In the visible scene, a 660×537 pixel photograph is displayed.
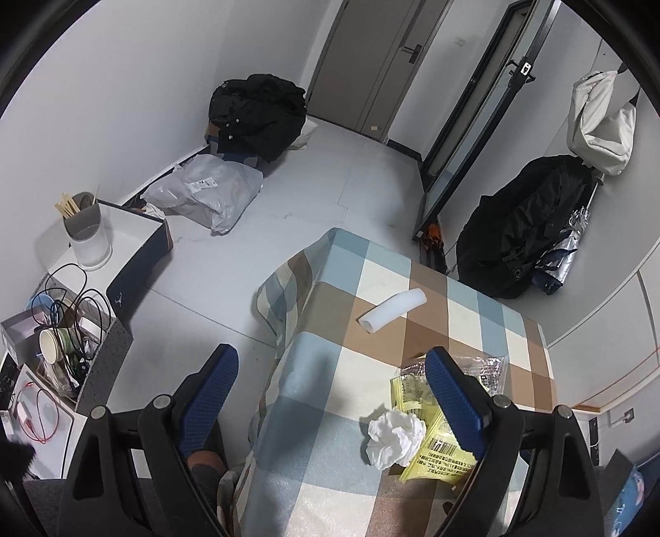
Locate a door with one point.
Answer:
(383, 62)

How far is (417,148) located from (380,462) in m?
2.463

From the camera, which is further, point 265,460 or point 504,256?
point 504,256

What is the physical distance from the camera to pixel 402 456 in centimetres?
13.8

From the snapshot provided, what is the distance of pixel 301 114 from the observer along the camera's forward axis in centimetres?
96.3

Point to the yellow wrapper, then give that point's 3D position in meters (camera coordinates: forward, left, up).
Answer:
[437,459], at (0.151, -0.085, -0.140)

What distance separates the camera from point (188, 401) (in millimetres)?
66

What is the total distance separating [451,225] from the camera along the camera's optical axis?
41.35 inches

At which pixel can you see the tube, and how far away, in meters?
(392, 310), 0.257 meters

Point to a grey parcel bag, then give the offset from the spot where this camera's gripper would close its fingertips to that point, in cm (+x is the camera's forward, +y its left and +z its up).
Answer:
[206,193], offset (58.5, 39.6, 31.7)

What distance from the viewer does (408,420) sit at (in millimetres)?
156

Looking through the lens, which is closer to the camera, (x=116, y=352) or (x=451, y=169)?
(x=116, y=352)

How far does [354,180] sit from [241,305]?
1.021 metres

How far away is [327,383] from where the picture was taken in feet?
0.640

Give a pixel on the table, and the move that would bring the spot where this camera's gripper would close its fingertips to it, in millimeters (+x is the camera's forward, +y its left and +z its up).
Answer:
(313, 421), offset (42, 12, -71)

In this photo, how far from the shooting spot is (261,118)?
788 mm

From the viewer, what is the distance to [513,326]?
327mm

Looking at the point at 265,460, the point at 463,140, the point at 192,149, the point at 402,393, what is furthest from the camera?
the point at 463,140

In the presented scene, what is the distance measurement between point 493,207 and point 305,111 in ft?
3.064

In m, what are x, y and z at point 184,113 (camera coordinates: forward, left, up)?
(0.715, 0.569, 0.661)

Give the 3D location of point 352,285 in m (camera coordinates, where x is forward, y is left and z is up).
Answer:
(0.269, -0.025, -0.004)

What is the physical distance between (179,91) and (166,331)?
2.738ft

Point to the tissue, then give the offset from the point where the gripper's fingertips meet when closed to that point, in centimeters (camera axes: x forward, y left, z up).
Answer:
(393, 438), offset (2.0, -4.6, -7.5)
